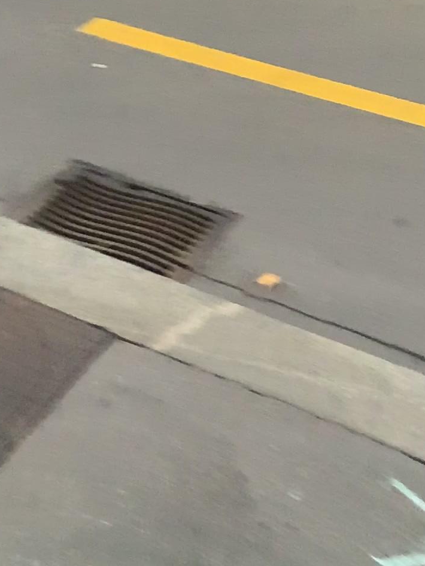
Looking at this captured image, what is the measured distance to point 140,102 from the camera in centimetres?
308

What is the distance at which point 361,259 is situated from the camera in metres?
2.52

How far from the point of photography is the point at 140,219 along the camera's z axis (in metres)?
2.58

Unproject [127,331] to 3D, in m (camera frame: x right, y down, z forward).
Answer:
(-0.18, 0.10, 2.07)

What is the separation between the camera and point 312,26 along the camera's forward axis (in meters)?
3.67

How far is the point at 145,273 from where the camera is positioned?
2.27m

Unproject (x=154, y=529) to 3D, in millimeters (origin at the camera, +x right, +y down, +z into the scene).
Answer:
(-99, 411, 1656)

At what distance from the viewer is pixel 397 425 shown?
1.94 m

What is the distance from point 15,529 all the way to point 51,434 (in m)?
0.22

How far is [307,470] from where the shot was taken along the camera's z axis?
71.3 inches

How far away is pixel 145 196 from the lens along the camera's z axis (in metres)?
2.67

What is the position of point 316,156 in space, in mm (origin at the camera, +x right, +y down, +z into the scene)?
(316, -384, 2896)

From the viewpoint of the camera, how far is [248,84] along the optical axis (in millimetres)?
3210
